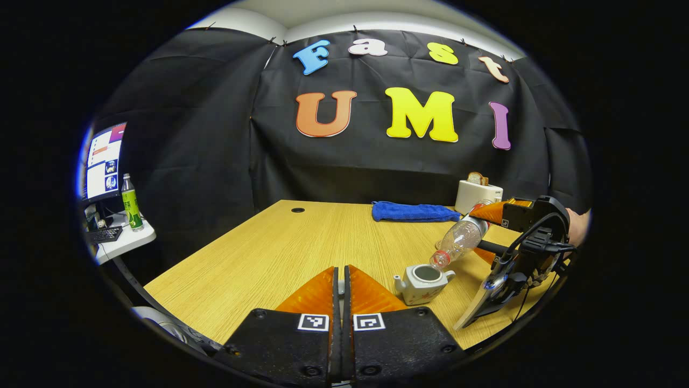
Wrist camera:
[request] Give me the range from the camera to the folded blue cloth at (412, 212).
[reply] 58.4 cm
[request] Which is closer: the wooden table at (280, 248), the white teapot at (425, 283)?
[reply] the white teapot
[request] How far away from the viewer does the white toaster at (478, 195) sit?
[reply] 49.1 cm
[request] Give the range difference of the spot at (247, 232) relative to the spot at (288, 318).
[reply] 35.2 cm
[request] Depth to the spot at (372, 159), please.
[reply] 70.9 cm
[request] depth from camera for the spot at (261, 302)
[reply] 18.7 cm
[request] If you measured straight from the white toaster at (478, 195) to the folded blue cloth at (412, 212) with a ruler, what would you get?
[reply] 27.4 cm
